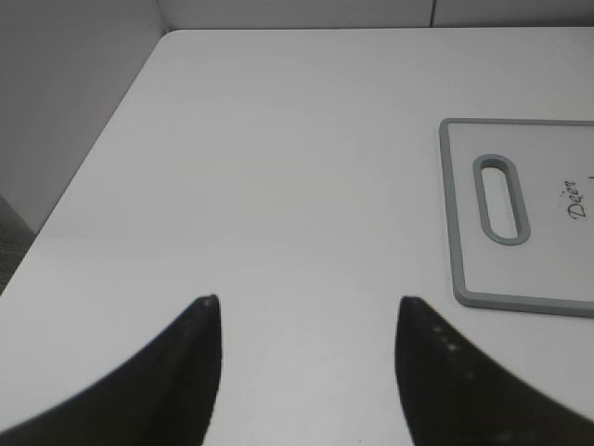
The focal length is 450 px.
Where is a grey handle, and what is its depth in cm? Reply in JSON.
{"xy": [497, 162], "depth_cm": 45.8}
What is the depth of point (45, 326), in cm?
38.6
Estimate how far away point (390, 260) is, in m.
0.400
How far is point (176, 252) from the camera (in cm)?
42.7
